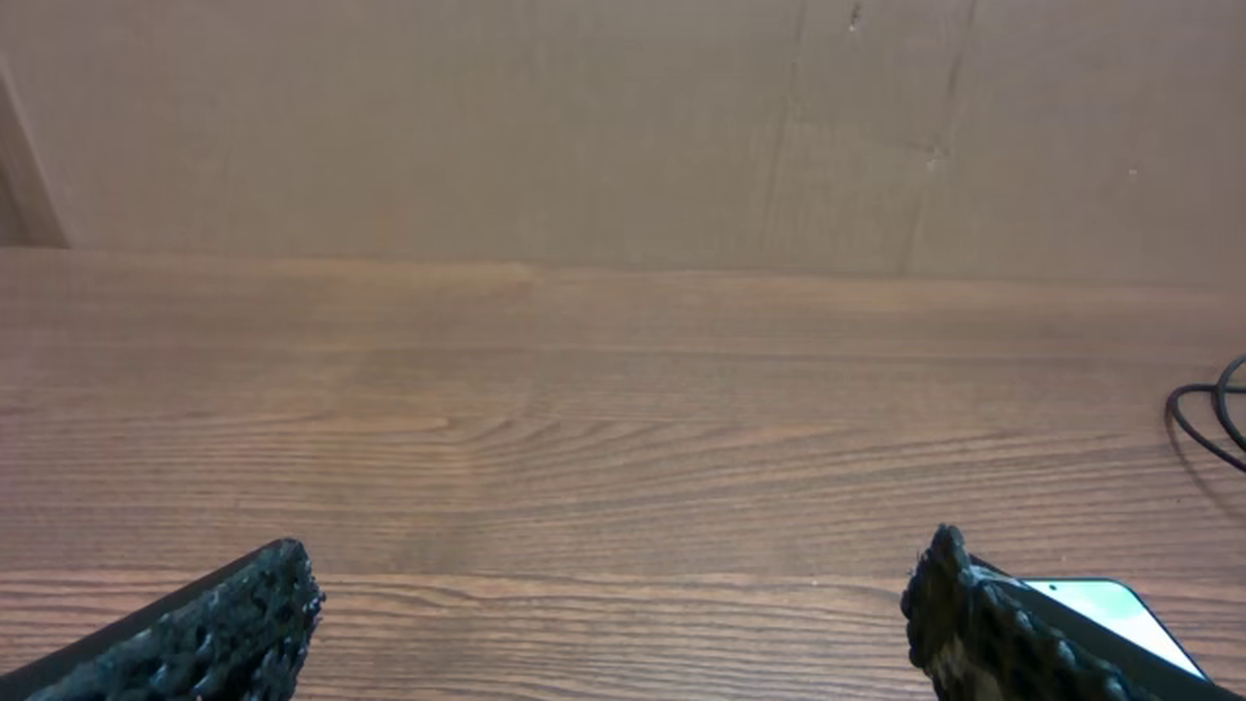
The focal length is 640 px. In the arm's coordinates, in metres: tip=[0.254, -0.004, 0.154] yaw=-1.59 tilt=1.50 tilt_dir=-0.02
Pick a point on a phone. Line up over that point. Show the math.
Phone: at (1100, 600)
Spot straight below the gripper: below the image
Offset right in the image ≈ 0.228 m
Offset up in the image ≈ 0.126 m
Image right, in the arm's axes = (cos(yaw), sin(yaw)) = (cos(-1.59), sin(-1.59)) = (-0.019, -1.000)
Image up, in the arm's axes = (-sin(yaw), cos(yaw)) = (1.000, -0.019)
Move = offset right × image right + offset up × image up = 0.228 × (-0.019, -1.000) + 0.126 × (1.000, -0.019) = (0.122, -0.230) m
Target = tip + move = (0.254, -0.004) + (0.122, -0.230) = (0.376, -0.234) m
Distance to move = √(0.122² + (-0.230)²) = 0.260 m
Lined up before the move (within 0.02 m)? 0.260 ≥ 0.02, so no
